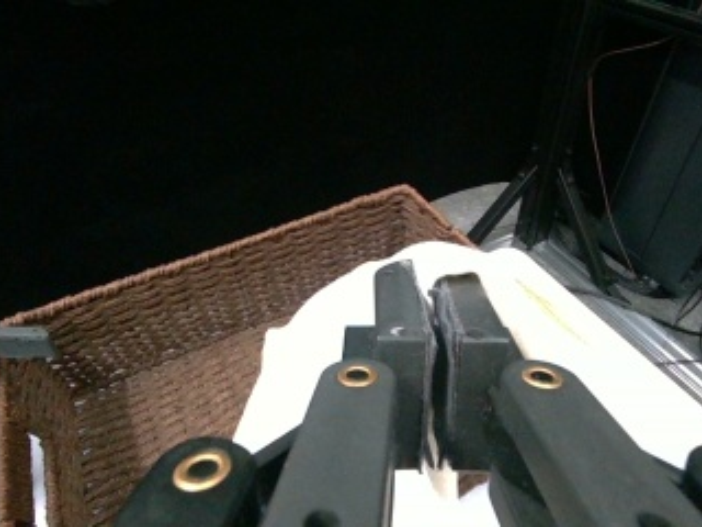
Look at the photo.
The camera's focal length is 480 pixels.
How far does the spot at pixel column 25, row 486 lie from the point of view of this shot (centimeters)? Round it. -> The camera is 31 centimeters from the spot at pixel column 25, row 486.
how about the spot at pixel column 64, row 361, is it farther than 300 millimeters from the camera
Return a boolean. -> True
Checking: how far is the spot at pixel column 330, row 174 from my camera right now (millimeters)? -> 1220 millimeters, roughly.
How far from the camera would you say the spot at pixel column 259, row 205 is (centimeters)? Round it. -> Its depth is about 118 centimeters.
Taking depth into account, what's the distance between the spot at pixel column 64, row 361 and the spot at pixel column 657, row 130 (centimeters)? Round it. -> Around 132 centimeters, point to point.
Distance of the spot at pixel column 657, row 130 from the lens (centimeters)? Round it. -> 115 centimeters.
